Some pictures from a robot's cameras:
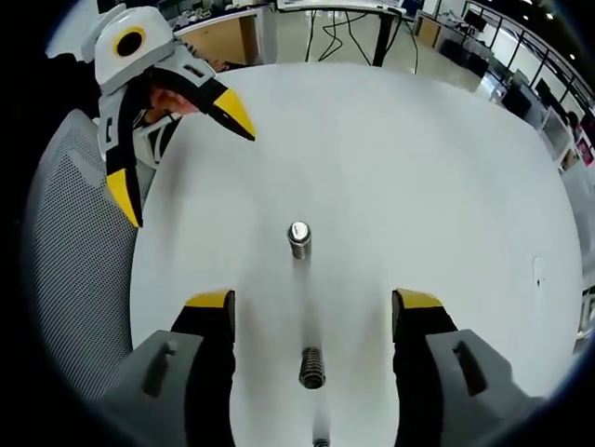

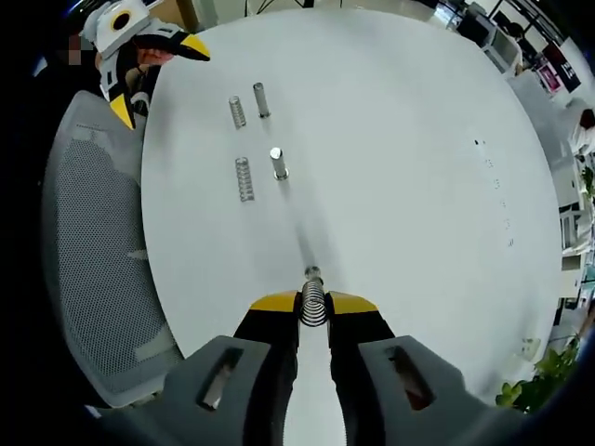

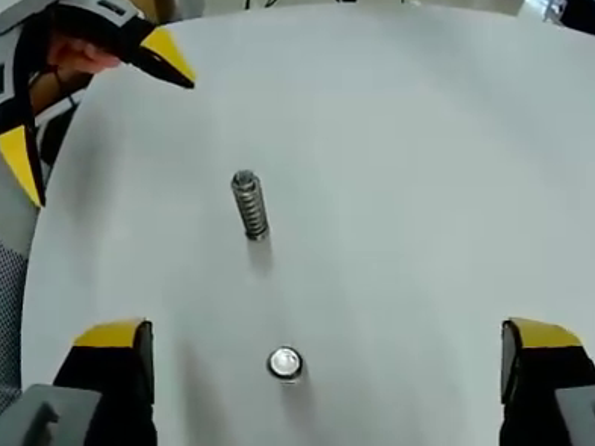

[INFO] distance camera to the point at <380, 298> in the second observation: 204 mm
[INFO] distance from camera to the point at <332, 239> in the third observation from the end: 178 mm
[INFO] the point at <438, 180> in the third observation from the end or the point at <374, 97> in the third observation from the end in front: The point at <438, 180> in the third observation from the end
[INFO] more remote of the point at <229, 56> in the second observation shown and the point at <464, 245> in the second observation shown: The point at <229, 56> in the second observation shown
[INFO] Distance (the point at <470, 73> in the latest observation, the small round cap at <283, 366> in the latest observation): 408 mm
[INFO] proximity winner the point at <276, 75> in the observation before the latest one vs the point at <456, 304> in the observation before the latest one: The point at <456, 304> in the observation before the latest one
